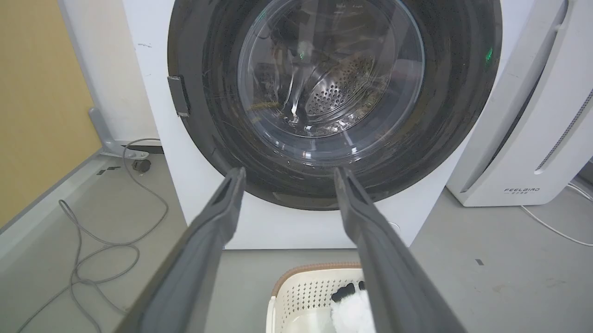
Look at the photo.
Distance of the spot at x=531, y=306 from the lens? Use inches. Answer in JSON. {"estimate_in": 20.8}
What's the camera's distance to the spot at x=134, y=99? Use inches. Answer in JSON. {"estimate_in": 35.5}
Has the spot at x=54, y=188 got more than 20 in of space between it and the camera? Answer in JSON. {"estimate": true}
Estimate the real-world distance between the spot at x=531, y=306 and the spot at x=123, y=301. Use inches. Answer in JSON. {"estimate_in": 40.3}
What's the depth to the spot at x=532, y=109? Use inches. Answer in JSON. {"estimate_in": 22.5}
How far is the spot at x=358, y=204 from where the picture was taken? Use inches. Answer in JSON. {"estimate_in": 2.9}
